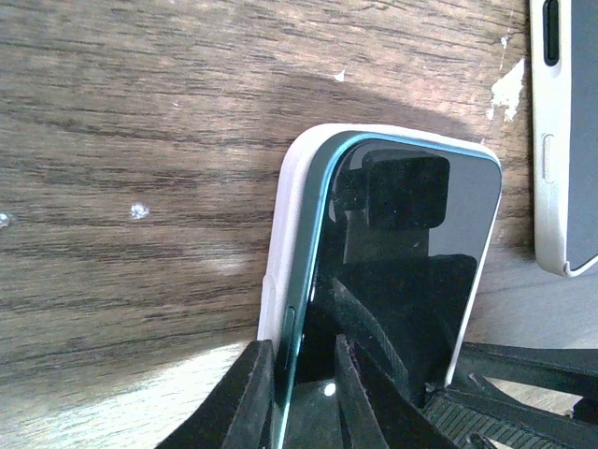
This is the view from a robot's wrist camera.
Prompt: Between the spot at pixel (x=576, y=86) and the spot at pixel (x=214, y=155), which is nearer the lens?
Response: Looking at the spot at pixel (x=214, y=155) and the spot at pixel (x=576, y=86), the camera sits closer to the spot at pixel (x=214, y=155).

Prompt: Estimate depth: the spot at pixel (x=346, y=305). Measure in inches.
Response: From the lens, the spot at pixel (x=346, y=305) is about 3.7 inches away.

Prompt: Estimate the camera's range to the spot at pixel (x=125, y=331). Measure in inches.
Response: As far as I can tell, the spot at pixel (x=125, y=331) is 3.5 inches from the camera.

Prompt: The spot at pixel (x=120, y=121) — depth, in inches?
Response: Along the camera's viewing axis, the spot at pixel (x=120, y=121) is 3.0 inches out.

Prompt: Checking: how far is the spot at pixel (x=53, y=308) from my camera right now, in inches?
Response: Measured from the camera, the spot at pixel (x=53, y=308) is 3.2 inches away.

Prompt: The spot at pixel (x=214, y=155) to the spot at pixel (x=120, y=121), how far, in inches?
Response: The spot at pixel (x=214, y=155) and the spot at pixel (x=120, y=121) are 0.8 inches apart.

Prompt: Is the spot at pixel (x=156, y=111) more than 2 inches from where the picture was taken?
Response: yes

